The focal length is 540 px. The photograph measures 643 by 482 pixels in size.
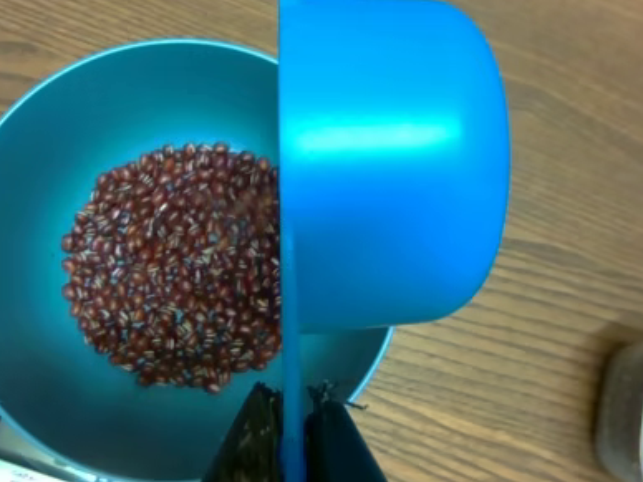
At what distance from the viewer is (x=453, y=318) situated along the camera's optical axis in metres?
0.321

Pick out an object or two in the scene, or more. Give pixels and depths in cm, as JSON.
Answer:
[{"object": "scoop", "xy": [388, 158], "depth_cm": 9.2}]

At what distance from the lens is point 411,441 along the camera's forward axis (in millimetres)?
305

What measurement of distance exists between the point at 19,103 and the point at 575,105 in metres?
0.333

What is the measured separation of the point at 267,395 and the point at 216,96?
7.38 inches

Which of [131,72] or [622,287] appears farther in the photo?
[622,287]

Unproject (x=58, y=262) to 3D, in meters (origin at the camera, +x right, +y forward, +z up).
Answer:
(-0.119, 0.241, -0.010)

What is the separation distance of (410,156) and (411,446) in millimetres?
250

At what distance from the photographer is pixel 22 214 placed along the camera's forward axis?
0.221 meters

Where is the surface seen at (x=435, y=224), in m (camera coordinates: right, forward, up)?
(0.020, 0.096, 0.003)

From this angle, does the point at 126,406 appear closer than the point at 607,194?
Yes

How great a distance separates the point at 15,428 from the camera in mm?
176

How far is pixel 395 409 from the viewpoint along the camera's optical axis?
30.6 cm

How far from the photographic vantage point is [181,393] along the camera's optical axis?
0.786 ft

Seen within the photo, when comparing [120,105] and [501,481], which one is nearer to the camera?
[120,105]

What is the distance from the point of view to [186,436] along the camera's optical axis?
0.708 feet

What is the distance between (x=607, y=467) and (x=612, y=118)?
8.79 inches

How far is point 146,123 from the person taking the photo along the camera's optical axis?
24.7cm
